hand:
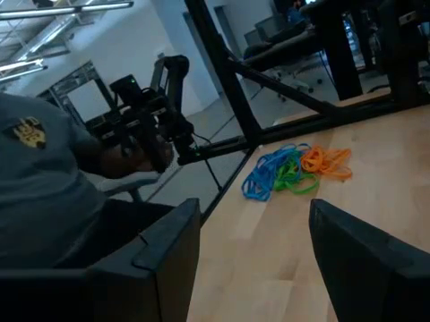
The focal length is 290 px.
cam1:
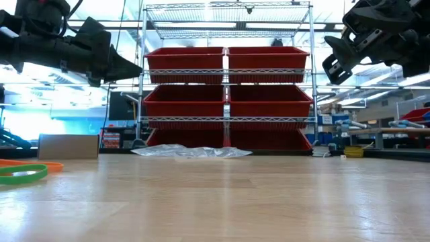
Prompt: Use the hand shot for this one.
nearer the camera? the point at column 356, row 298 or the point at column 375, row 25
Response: the point at column 356, row 298

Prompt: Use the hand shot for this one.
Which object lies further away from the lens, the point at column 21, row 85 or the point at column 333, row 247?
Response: the point at column 21, row 85

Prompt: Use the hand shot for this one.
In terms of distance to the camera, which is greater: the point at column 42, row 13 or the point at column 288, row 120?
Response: the point at column 42, row 13

